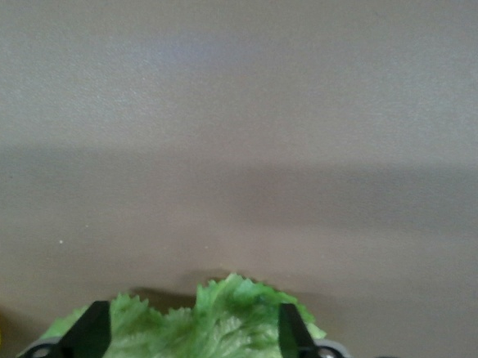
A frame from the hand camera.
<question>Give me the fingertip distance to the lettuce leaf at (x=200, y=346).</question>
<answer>1.8 cm</answer>
